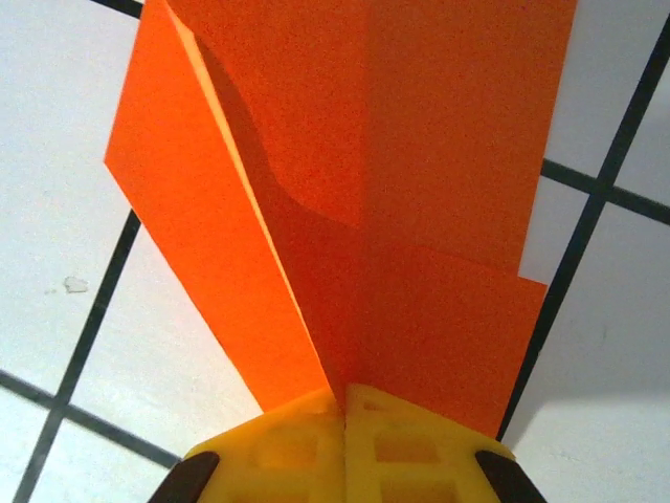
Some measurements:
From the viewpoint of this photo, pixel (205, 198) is 0.098m away.
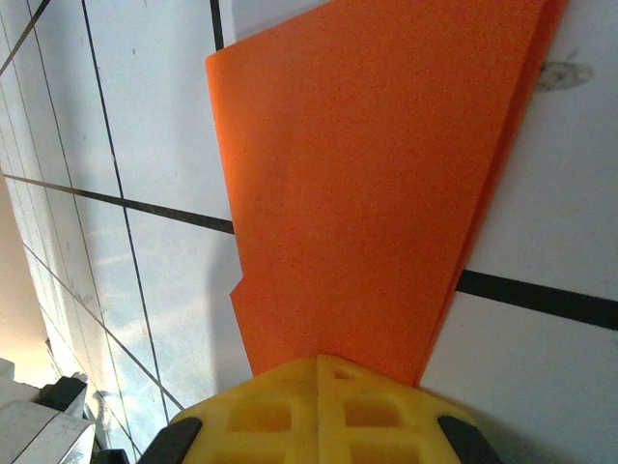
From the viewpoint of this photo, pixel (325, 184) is 0.077m away.
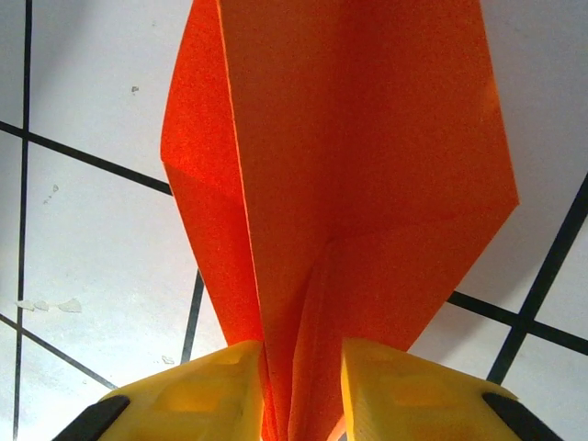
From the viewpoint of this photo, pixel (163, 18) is 0.120m away.
